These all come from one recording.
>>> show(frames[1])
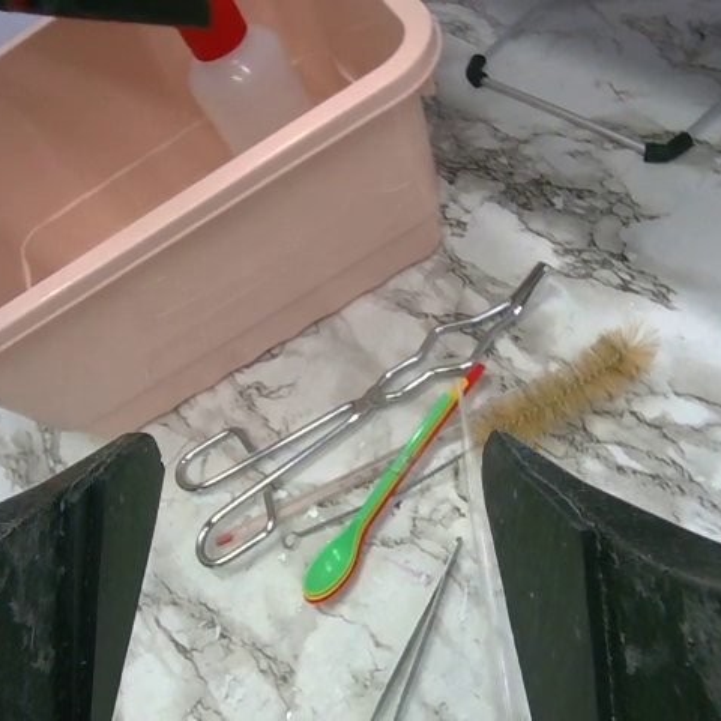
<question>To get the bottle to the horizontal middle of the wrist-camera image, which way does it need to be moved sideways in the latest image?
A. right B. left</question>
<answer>A</answer>
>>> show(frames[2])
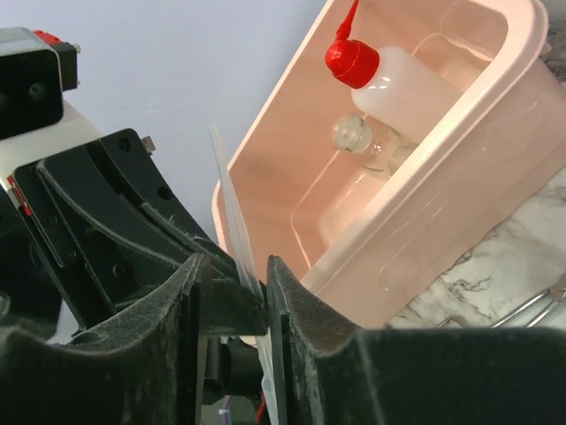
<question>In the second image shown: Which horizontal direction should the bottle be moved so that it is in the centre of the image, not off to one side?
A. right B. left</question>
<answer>B</answer>
